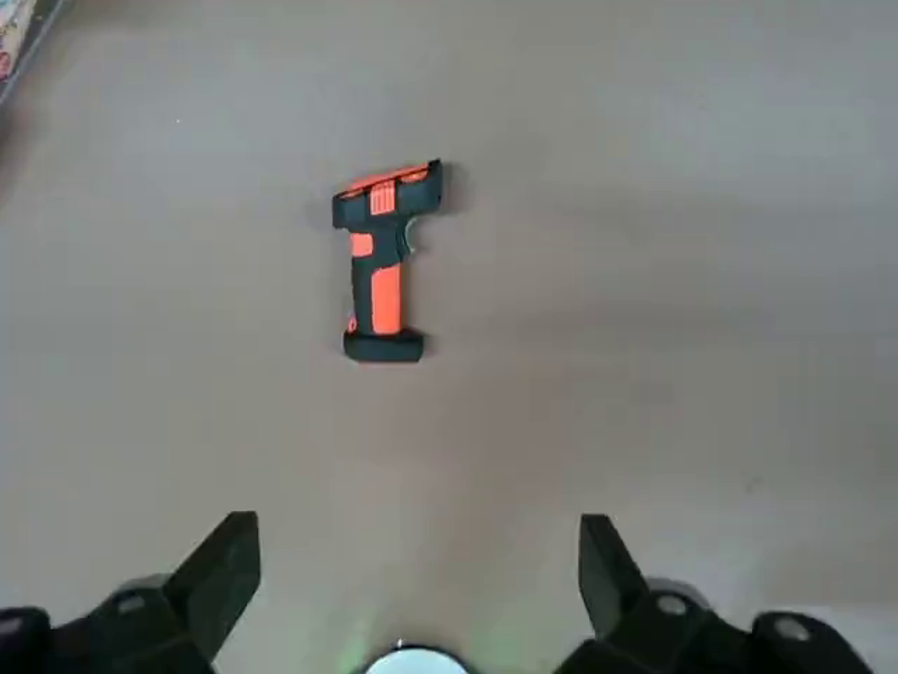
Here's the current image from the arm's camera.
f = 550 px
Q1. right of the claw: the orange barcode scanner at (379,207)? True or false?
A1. false

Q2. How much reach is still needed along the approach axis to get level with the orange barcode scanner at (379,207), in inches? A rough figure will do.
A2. ~13 in

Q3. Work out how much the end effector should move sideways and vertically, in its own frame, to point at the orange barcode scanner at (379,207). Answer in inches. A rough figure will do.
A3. 2 in left; 5 in up

